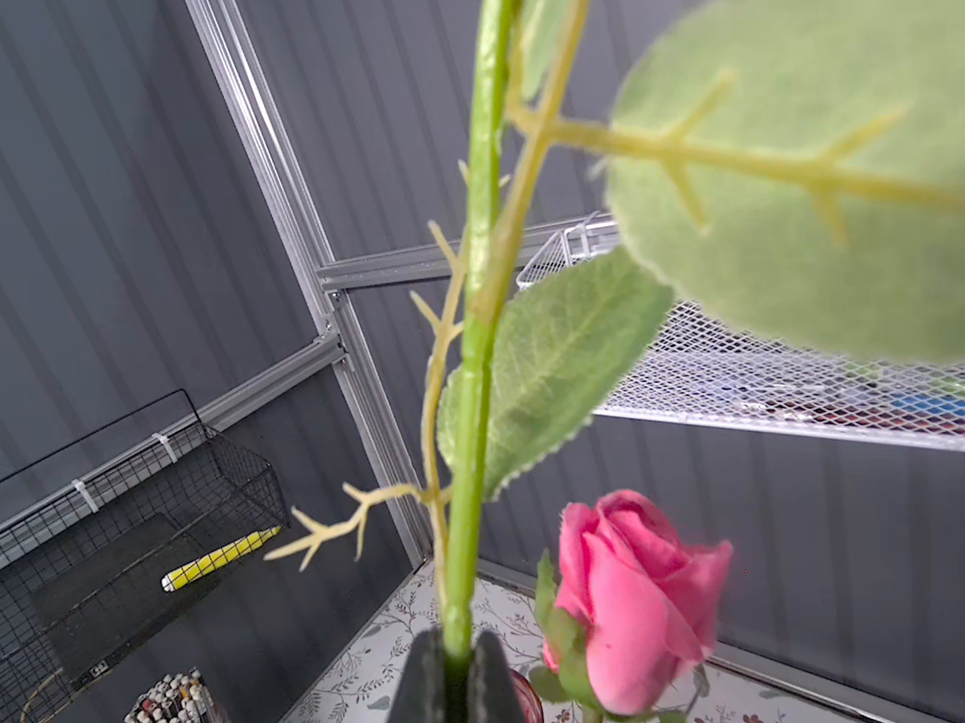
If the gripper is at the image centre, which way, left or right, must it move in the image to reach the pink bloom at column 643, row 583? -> right
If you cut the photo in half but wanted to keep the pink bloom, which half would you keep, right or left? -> right
